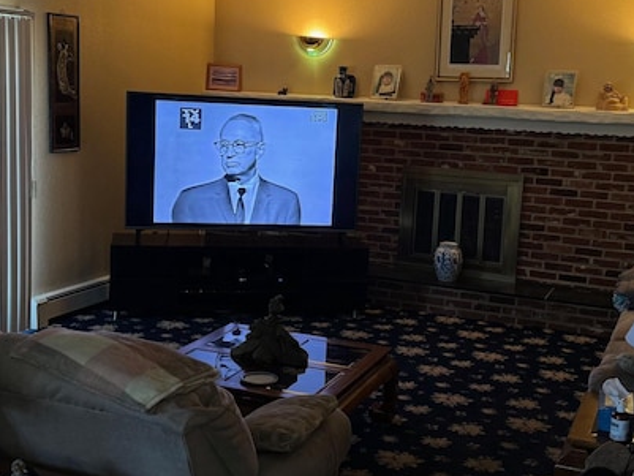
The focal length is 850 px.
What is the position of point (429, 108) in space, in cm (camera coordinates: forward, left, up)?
(612, -82, 94)

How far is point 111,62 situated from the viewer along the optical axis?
586 centimetres

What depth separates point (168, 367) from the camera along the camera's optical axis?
1.95m

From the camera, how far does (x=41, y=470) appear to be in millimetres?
2067

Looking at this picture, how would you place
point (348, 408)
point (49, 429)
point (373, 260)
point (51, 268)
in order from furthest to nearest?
point (373, 260) → point (51, 268) → point (348, 408) → point (49, 429)

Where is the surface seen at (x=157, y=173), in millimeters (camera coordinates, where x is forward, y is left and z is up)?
(5618, 1047, 428)

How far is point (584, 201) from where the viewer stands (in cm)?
585

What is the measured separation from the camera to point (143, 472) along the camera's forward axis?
2.00m

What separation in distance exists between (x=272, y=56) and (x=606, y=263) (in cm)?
306

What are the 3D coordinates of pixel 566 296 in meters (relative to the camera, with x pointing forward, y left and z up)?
(5.69, -1.68, -0.39)

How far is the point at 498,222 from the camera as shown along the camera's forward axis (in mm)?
6107

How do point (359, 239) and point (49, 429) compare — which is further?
point (359, 239)

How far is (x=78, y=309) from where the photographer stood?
5.78 metres

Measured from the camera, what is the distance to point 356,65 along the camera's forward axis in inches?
259

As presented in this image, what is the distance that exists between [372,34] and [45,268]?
2.95 m

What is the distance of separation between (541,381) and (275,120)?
2431 millimetres

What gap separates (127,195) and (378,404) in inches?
93.0

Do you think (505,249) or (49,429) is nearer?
(49,429)

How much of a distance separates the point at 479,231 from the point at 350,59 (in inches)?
66.8

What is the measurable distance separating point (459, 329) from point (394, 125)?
166cm

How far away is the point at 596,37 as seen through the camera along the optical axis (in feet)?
19.0

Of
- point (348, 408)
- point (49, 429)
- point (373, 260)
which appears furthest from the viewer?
point (373, 260)
